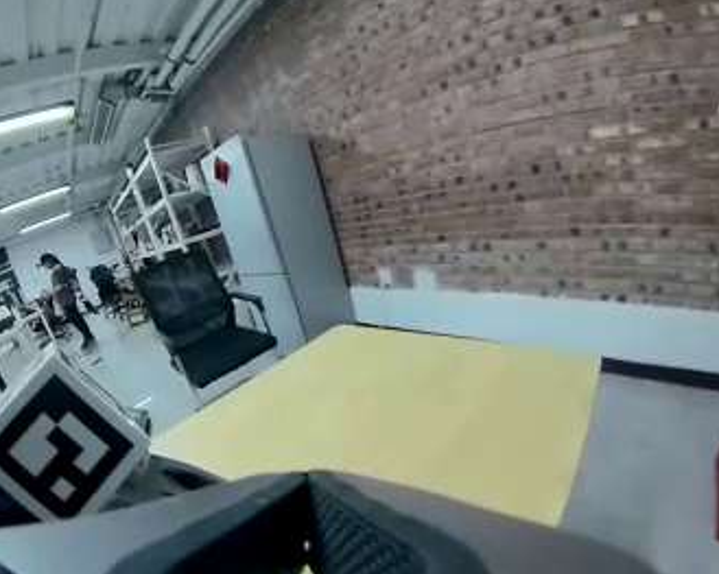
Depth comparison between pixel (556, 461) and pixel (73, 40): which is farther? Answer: Pixel (73, 40) is further away.
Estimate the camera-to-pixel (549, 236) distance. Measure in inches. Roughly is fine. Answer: Somewhere near 57 inches.
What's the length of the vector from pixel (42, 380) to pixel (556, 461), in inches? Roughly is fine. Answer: 18 inches or so.
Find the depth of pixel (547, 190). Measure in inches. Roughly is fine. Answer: The depth is 54 inches.
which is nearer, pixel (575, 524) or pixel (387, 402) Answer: Pixel (387, 402) sits closer.
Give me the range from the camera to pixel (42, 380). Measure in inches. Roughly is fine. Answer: Its depth is about 4 inches.
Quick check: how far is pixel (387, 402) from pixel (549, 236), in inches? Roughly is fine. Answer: The distance is about 52 inches.
